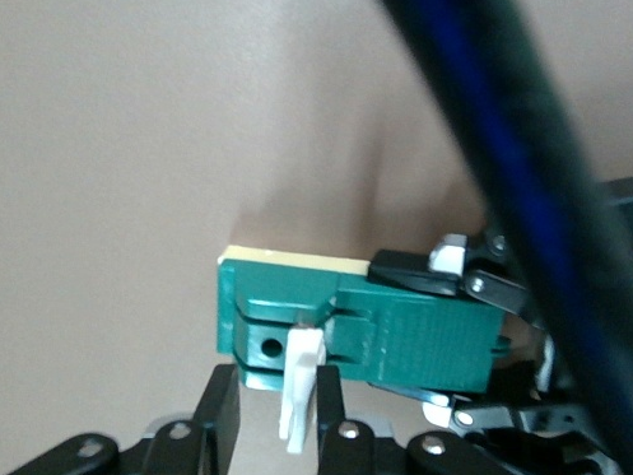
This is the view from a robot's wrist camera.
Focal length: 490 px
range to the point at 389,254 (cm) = 20.6
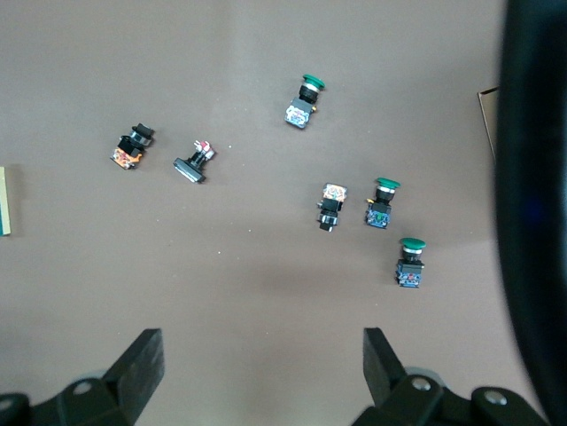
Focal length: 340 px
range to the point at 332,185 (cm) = 55.2
